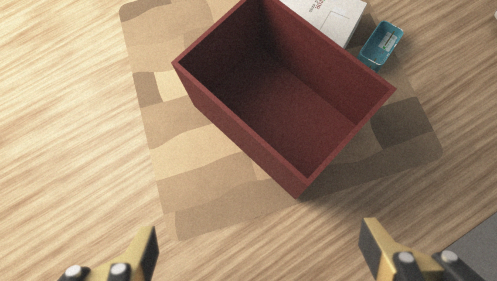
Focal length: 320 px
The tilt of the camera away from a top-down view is 16°.
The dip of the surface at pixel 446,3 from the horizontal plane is 0°.
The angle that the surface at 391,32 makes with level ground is 90°.
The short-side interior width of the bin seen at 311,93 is 5.3 in.
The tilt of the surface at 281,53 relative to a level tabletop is 90°.
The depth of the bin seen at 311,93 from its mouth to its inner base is 4.9 in.
